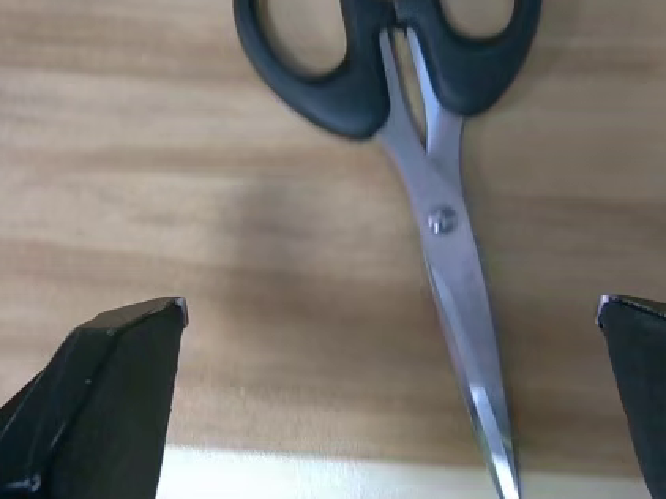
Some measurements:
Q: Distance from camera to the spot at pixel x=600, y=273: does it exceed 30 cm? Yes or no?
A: no
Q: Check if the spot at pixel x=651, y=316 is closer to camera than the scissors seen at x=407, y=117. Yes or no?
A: yes
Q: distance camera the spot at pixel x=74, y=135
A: 14.1 cm
